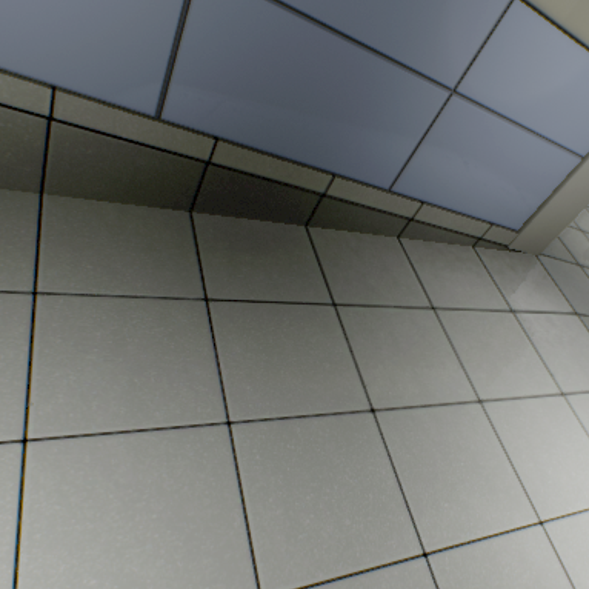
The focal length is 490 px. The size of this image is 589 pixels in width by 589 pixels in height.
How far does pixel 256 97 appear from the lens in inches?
73.2

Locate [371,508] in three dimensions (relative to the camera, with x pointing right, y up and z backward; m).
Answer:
(0.24, -0.65, -1.43)

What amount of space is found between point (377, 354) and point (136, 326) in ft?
2.81

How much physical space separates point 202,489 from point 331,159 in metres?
1.39

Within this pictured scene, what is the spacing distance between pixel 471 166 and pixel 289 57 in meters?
1.00

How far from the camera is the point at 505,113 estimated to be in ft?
6.87

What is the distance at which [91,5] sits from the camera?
62.4 inches

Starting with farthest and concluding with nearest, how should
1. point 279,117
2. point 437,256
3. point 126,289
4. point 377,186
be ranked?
1. point 437,256
2. point 377,186
3. point 279,117
4. point 126,289

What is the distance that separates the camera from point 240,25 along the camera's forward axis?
1.68 metres

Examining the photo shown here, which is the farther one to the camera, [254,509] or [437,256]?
[437,256]

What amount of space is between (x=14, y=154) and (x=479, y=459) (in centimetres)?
189

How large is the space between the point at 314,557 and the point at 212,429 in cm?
47

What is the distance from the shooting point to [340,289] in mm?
2085

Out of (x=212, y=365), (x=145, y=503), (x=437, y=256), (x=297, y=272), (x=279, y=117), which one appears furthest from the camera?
(x=437, y=256)

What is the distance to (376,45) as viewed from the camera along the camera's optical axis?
1.79 meters

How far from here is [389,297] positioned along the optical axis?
2.15 m

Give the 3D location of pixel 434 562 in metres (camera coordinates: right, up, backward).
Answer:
(0.42, -0.80, -1.35)

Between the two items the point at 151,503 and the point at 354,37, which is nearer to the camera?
the point at 151,503

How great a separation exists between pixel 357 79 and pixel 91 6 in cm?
85

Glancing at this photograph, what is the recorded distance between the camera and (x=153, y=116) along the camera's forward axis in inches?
72.7

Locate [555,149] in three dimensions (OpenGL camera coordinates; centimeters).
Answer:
(129, 70, -230)

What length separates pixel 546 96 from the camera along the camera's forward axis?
6.79 ft

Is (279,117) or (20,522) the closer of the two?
(20,522)
